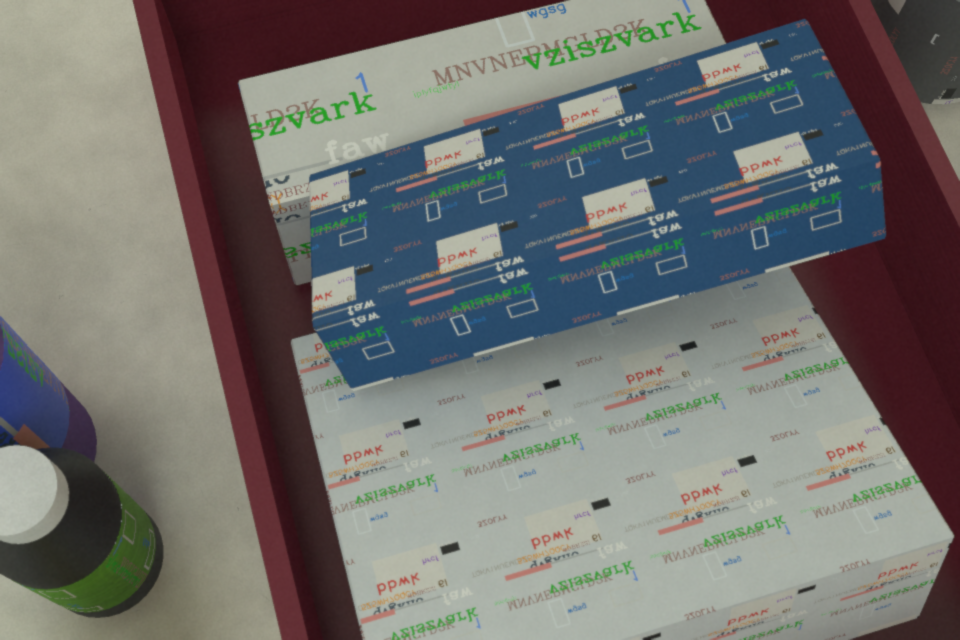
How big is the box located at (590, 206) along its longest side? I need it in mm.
200
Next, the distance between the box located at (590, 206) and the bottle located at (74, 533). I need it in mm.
210
